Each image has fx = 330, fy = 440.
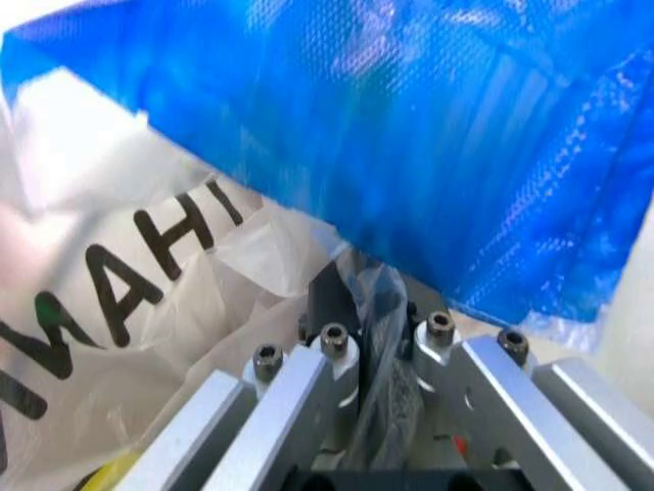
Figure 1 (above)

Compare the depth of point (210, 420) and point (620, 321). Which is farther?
point (620, 321)
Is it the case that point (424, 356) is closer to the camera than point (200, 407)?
nope
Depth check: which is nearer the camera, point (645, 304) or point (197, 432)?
point (197, 432)
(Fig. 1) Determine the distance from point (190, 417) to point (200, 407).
0.003 meters
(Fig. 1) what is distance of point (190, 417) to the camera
0.066 meters
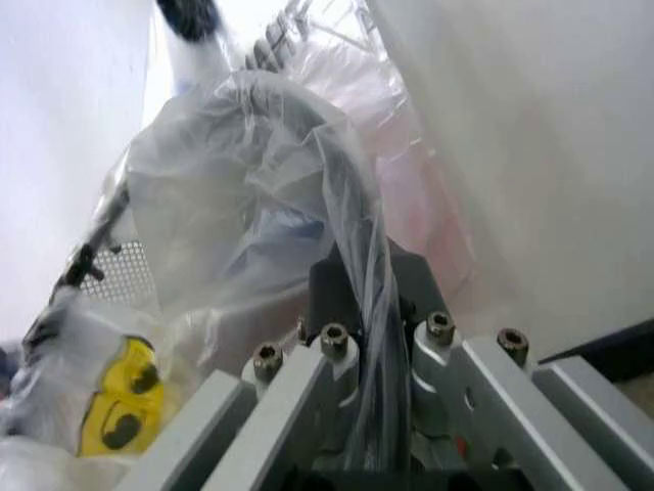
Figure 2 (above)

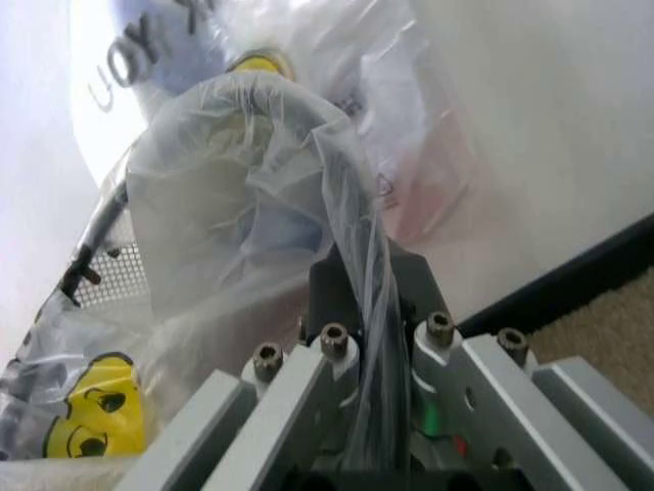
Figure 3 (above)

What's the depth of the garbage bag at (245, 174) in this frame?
0.152 meters
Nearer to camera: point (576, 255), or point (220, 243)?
point (220, 243)
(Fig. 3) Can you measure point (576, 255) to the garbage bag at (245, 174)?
0.394 meters
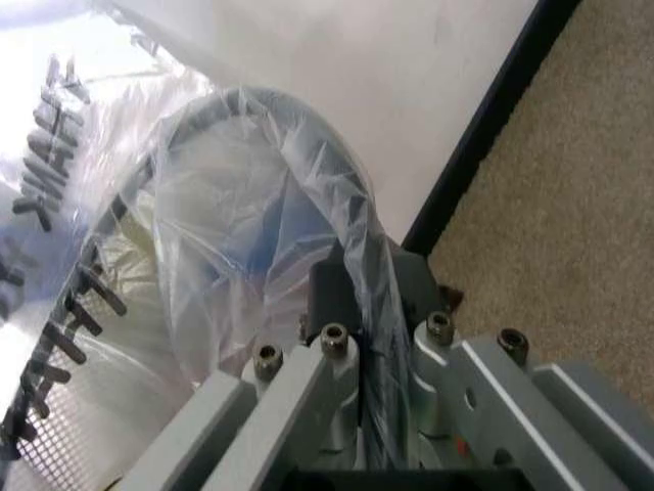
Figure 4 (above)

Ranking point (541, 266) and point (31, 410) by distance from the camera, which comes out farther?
point (541, 266)
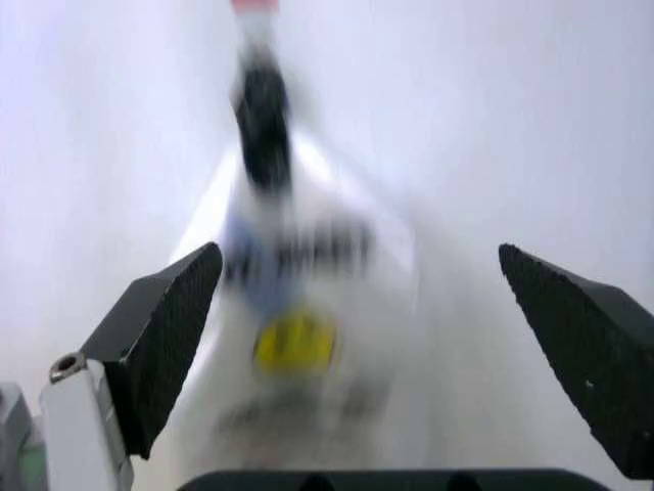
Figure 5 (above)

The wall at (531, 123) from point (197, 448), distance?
0.470 meters
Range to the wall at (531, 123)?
0.348 meters
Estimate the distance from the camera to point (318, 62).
0.384 meters
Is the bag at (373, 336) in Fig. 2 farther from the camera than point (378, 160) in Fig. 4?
nope
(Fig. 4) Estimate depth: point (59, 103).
0.262 meters
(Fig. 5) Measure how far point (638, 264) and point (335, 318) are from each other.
0.326 meters
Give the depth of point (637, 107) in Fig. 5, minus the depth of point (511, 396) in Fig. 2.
0.261 meters
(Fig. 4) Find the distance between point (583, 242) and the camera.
0.353 meters
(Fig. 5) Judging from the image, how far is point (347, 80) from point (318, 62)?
0.038 meters
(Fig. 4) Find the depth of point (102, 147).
0.284 meters
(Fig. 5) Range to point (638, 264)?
0.348 meters
